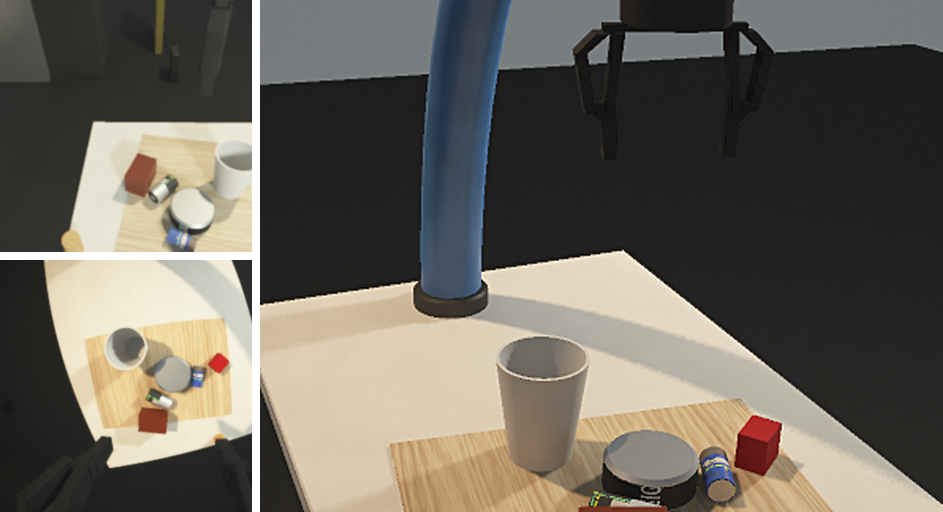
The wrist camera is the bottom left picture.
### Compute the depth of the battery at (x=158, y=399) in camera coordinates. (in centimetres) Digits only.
41.3

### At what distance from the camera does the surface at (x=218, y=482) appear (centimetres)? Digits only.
119.6

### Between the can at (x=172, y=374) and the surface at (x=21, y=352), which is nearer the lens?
can at (x=172, y=374)

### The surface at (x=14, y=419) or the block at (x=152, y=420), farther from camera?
surface at (x=14, y=419)

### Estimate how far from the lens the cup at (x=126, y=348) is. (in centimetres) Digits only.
43.5

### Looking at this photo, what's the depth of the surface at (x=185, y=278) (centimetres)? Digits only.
36.7

